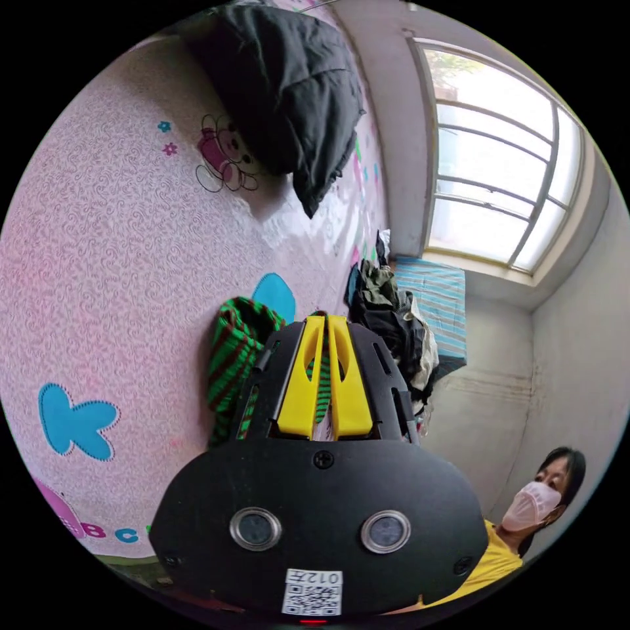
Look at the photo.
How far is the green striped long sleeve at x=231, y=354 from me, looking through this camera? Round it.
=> 0.2 m
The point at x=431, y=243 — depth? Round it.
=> 2.2 m
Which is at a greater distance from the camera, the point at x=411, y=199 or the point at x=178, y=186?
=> the point at x=411, y=199
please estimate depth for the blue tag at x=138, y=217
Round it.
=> not visible
